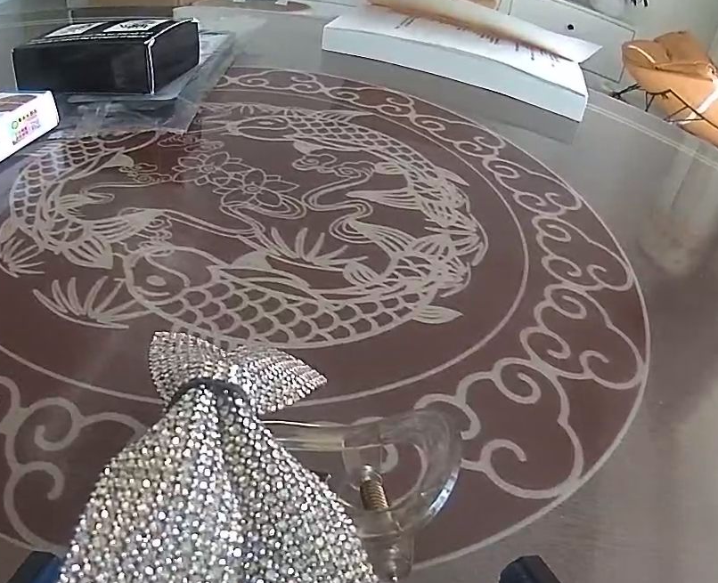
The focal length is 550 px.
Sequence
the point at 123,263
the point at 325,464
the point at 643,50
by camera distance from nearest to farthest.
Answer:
the point at 325,464, the point at 123,263, the point at 643,50

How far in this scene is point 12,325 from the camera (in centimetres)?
15.3

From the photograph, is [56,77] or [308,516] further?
[56,77]

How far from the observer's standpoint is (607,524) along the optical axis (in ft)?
0.434

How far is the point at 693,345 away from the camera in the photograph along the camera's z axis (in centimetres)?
20.2

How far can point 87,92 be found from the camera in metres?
0.273

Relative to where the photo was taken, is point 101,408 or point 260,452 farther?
point 101,408

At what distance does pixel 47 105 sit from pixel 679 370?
31.8 cm

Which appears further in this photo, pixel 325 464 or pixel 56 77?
pixel 56 77

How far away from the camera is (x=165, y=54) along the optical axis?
0.274m

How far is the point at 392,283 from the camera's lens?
0.193 m

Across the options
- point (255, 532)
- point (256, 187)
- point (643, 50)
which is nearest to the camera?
point (255, 532)

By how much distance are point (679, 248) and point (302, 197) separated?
0.201 m

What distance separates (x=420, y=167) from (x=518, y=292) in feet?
0.303

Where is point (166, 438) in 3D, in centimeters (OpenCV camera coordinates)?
(-2.6, 2.0, 7.0)

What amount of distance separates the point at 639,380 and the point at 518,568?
108mm

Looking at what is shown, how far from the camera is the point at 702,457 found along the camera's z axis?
0.515 ft

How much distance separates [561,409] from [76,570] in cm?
14.6

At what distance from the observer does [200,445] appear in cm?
7.1

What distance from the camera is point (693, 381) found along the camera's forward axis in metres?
0.185

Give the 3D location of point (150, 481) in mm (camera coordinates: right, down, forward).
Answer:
(-27, 24, 64)

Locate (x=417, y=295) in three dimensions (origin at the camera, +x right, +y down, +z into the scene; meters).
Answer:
(0.020, 0.001, 0.190)
